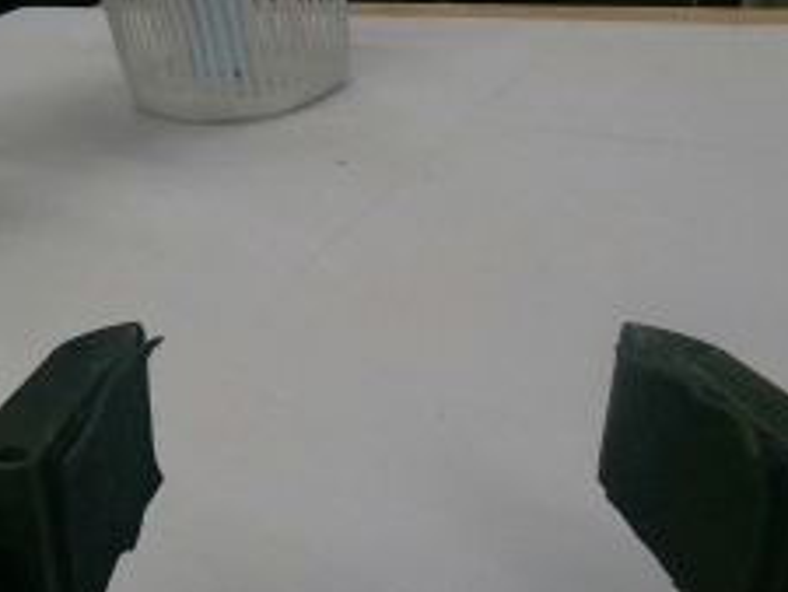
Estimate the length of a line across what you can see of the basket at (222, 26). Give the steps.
Actual size ~ 12.0 cm
Edge pixels: (110, 29), (348, 29)
Apparent size = 348 - 110 = 238 px
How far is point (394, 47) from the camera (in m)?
0.439
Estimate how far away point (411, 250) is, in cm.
25.9
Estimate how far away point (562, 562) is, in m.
0.156
